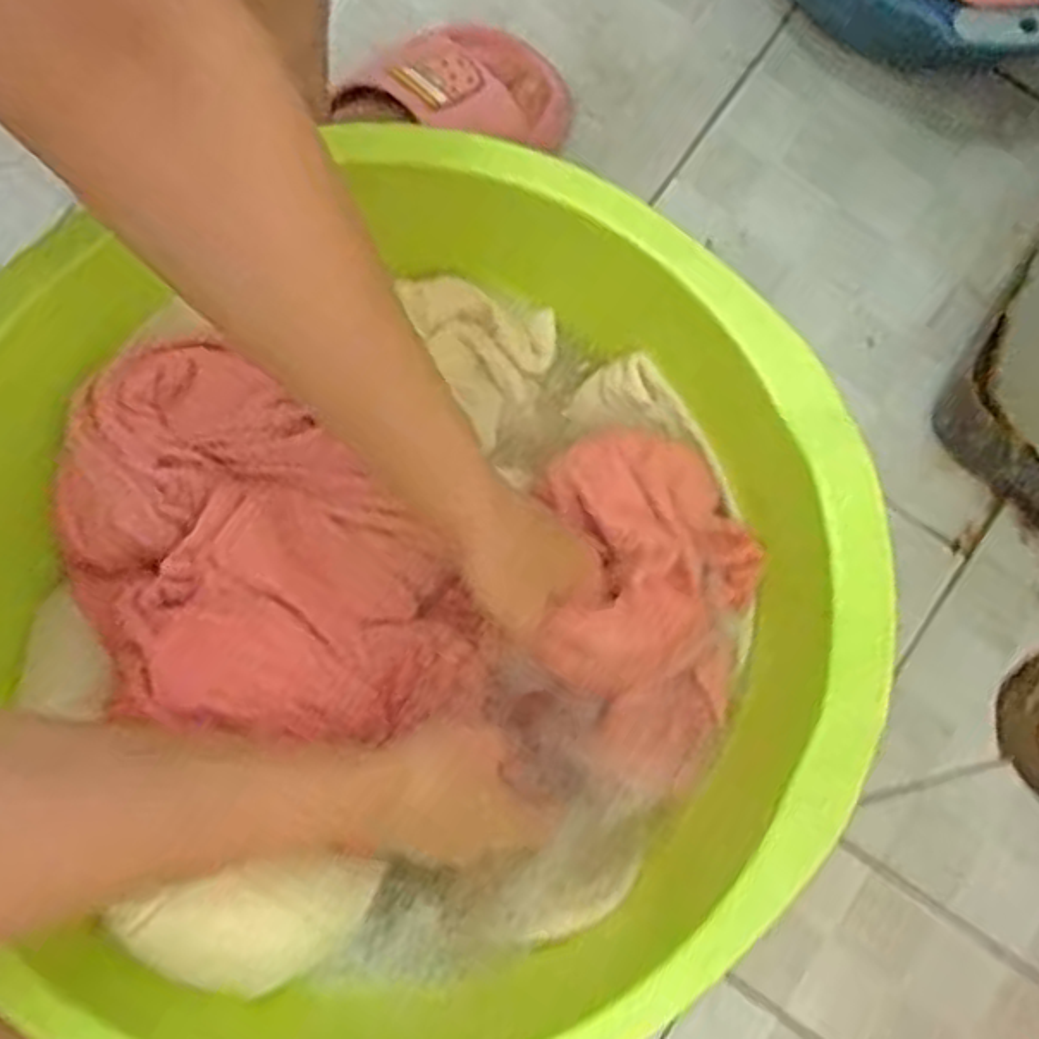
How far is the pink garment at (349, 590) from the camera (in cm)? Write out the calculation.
Edges: (54, 504), (753, 600)
Actual size: about 35.7 cm
Apparent size = sqrt((753 - 54)^2 + (600 - 504)^2) = 706 px
Focal length: about 1020 px
Distance = focal length * actual size / apparent size = 1020 * 35.7 / 706 = 51.6 cm
